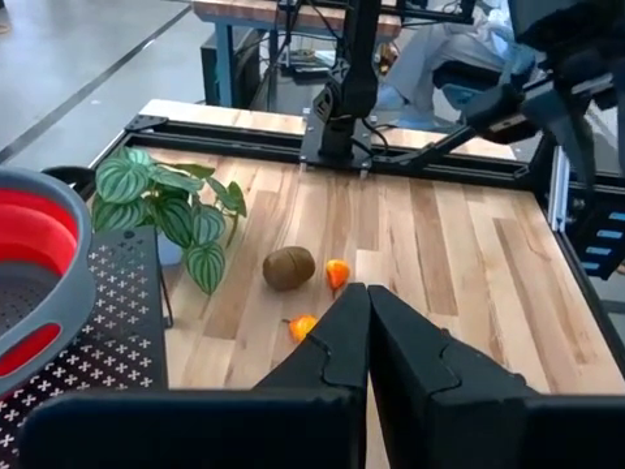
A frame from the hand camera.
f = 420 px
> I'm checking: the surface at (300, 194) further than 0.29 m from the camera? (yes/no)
yes
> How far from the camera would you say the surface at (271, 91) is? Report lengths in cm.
249.7 cm
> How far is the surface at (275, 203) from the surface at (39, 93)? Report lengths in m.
2.758 m
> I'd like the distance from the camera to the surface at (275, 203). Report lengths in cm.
67.1 cm
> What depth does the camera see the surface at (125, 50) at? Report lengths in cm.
336.5 cm
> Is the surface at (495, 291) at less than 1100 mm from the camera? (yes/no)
yes
